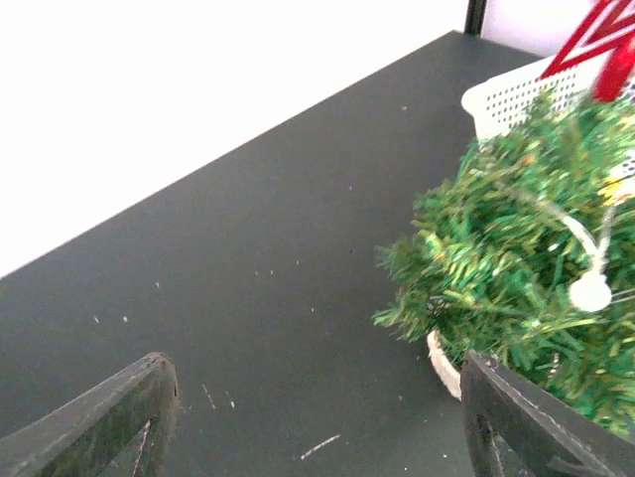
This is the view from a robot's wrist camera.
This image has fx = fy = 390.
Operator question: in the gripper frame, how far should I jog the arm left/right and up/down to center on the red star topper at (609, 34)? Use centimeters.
It's 11.6 centimeters right and 7.9 centimeters up.

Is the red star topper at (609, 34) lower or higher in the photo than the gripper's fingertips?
In the photo, the red star topper at (609, 34) appears higher than the gripper's fingertips.

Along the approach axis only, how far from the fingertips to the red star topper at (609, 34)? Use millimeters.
Something like 108 millimeters.

